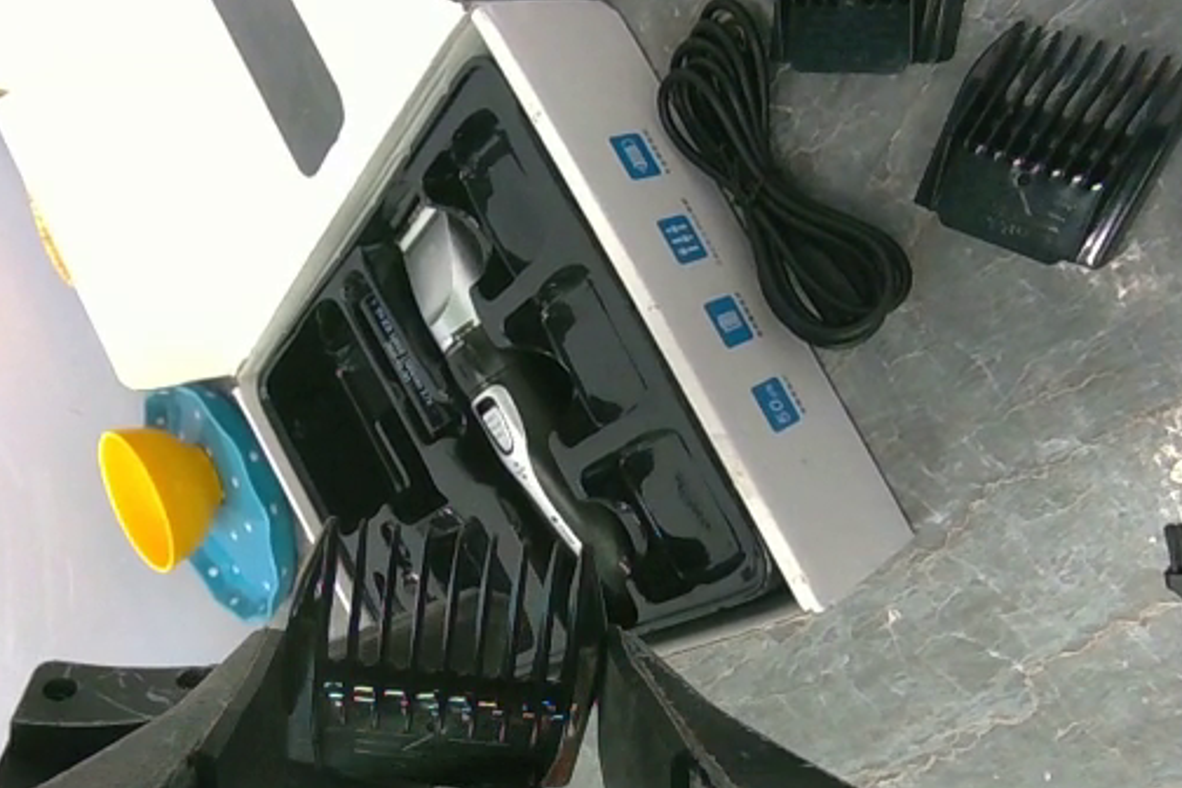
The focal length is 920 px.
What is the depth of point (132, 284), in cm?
47.5
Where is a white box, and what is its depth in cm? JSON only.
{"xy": [198, 242], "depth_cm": 46.0}
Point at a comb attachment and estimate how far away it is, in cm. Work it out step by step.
Position in the image: (1063, 125)
Opposite edges: (958, 99), (1154, 177)
Apparent span = sqrt((1154 - 958)^2 + (177 - 99)^2) = 211 px
Actual span: about 4.8 cm
Distance = focal length * actual span / apparent span = 920 * 4.8 / 211 = 20.9 cm
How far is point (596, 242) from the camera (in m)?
0.277
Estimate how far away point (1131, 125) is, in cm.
21.0
